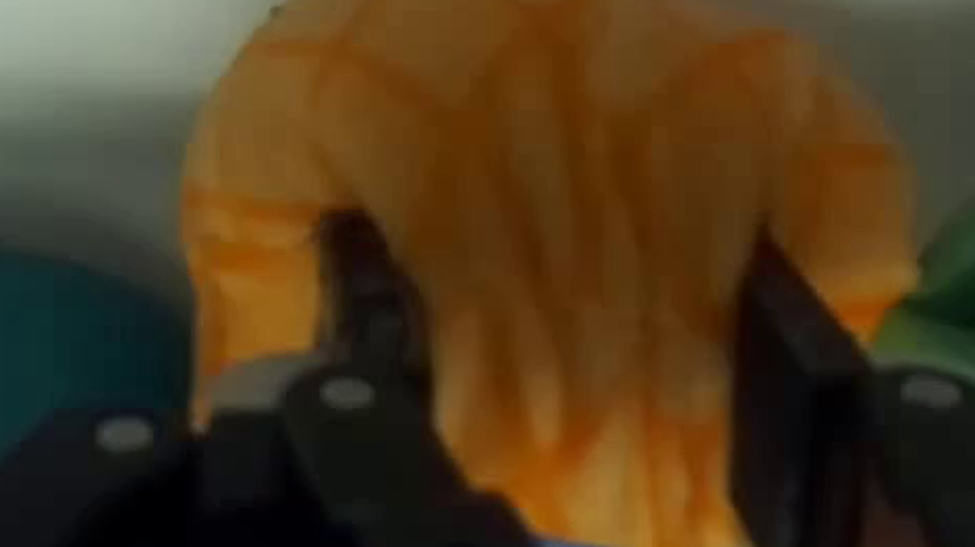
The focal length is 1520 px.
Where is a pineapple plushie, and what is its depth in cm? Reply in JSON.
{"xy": [571, 129], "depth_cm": 16.7}
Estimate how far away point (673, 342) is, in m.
0.163
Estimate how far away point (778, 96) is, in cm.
17.0
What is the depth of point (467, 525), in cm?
10.2
